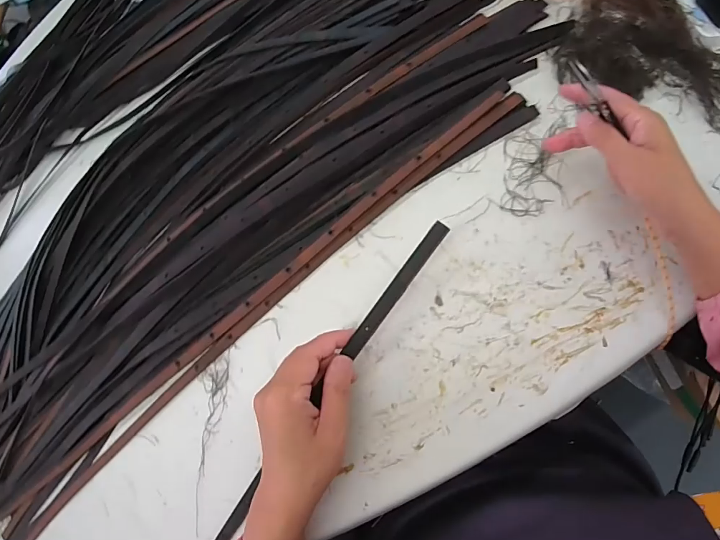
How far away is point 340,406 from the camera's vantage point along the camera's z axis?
31.4cm

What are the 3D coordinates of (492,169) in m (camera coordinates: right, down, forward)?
(0.114, -0.089, 0.366)

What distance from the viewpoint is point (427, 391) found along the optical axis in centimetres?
33.4

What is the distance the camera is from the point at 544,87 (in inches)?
14.54

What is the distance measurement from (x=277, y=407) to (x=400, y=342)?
0.115 m

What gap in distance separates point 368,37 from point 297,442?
38.5 cm

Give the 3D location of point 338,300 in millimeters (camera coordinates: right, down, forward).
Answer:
(-18, 26, 373)

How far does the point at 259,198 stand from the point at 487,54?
25.8 cm

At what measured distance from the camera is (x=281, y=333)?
0.381 meters

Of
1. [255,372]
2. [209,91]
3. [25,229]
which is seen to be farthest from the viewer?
[25,229]

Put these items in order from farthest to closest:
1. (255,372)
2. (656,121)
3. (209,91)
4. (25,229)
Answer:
(25,229)
(209,91)
(255,372)
(656,121)

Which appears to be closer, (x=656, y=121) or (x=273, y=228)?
(x=656, y=121)

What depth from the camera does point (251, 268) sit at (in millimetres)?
394

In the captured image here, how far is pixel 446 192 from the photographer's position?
0.373m

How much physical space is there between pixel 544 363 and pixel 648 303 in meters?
0.101

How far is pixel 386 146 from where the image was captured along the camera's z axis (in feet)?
1.257

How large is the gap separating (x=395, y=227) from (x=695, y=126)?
0.317 m

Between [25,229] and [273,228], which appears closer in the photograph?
[273,228]

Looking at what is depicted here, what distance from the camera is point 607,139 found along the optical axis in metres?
0.274

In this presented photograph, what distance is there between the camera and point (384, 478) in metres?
0.325

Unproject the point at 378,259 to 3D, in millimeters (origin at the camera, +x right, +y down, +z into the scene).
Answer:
(15, -8, 374)

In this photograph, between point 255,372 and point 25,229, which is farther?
point 25,229

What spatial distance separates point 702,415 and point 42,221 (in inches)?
39.09
